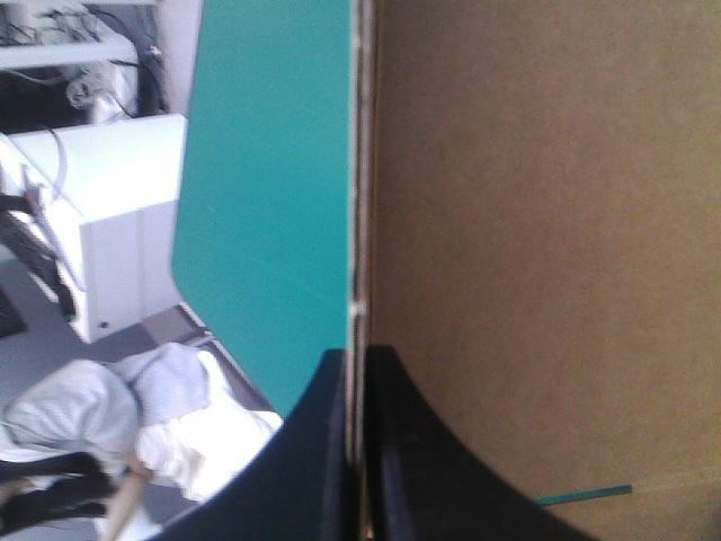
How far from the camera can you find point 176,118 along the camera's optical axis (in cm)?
183.5

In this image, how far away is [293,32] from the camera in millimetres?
365

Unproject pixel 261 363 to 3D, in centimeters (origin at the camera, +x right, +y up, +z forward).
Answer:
(-8.5, -11.0, 50.6)

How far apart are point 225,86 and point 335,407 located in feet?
1.239

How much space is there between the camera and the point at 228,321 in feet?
1.724

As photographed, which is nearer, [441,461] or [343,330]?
[441,461]

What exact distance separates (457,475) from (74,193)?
1507 mm

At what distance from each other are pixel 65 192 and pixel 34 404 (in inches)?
21.90

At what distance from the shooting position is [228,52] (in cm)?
41.2

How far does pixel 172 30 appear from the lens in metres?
1.800

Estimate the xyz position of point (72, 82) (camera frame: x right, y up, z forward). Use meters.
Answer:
(-1.012, 0.571, 2.010)

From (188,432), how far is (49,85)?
4.771 ft

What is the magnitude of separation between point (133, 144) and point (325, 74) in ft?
4.723

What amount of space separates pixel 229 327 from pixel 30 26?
213.5 centimetres

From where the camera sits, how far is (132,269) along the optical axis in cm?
150.3

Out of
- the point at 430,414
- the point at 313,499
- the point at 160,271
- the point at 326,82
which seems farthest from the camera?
the point at 160,271

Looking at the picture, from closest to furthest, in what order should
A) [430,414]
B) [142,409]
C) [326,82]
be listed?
1. [430,414]
2. [326,82]
3. [142,409]

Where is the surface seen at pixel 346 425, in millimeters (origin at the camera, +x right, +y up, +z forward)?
(-1, -29, 87)

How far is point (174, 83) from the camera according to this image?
1887 millimetres

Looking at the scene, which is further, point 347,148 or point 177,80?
point 177,80

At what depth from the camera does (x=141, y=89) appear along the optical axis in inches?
77.58

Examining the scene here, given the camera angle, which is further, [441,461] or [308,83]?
[308,83]

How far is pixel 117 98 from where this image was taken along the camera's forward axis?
6.418 feet
